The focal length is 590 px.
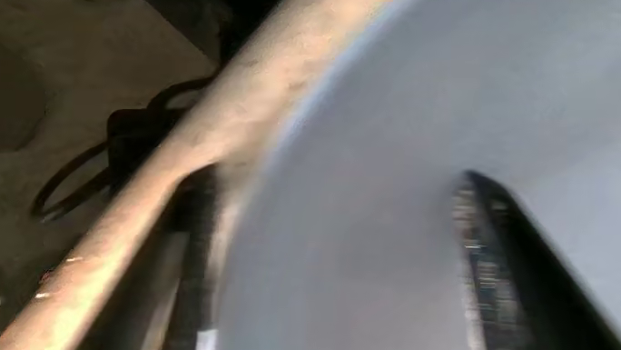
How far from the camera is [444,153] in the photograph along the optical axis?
5.65 inches

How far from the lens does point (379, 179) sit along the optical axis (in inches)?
5.57

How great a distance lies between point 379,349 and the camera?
0.477 feet

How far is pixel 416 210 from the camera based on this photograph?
14.5cm

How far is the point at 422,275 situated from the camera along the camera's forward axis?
147 millimetres

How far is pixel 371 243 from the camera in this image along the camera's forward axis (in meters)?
0.145

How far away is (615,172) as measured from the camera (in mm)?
151

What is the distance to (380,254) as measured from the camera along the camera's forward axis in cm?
14.6

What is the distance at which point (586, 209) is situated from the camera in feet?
0.493

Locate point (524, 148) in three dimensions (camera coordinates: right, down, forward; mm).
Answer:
(52, -6, 146)
